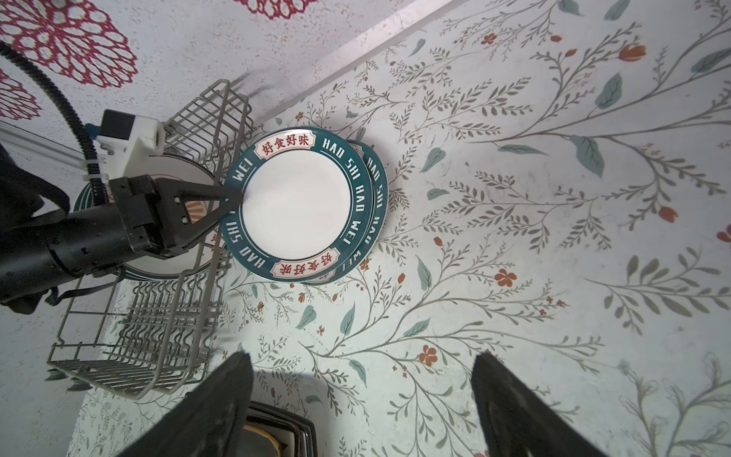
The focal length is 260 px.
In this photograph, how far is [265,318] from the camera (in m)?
0.345

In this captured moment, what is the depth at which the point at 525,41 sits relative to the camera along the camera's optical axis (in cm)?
26.5

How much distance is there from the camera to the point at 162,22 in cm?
39.9

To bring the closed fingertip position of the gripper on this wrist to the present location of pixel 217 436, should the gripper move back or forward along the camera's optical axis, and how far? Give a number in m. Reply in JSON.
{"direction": "back", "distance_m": 0.017}

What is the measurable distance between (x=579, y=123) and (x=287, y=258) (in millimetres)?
303

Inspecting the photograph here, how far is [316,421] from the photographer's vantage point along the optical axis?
26.1 centimetres

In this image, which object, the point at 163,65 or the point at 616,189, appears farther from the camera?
the point at 163,65

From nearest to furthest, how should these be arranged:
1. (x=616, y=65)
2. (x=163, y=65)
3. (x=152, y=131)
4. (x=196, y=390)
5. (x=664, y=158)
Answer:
(x=196, y=390) → (x=664, y=158) → (x=616, y=65) → (x=152, y=131) → (x=163, y=65)

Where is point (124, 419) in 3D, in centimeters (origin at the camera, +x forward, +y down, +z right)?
(46.0, 33.3, -43.0)

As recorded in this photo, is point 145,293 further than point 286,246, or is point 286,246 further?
point 145,293

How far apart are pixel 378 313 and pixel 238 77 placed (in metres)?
0.483

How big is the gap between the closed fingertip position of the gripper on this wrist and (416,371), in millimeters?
158

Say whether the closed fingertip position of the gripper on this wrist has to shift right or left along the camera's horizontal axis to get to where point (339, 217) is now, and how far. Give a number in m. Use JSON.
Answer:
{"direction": "left", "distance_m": 0.025}

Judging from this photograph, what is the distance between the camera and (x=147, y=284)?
1.858 feet

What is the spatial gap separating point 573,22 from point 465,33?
0.107 m

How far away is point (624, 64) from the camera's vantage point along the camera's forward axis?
0.212 meters

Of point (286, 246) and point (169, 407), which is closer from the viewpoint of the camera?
point (286, 246)

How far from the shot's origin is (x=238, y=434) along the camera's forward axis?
8.5 cm

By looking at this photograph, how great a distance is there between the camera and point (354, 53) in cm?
43.6

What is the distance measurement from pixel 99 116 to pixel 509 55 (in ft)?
2.617

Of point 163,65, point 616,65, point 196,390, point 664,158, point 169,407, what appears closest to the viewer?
point 196,390

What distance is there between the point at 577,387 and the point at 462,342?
7.4cm

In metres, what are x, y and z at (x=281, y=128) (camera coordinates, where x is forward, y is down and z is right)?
(0.470, -0.162, -0.151)

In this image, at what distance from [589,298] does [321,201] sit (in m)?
0.252

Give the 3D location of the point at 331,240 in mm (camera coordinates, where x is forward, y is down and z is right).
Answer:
(287, 19, -36)

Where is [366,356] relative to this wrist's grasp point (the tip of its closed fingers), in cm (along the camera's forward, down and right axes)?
(16.0, 7.4, 0.5)

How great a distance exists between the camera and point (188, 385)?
15.35 inches
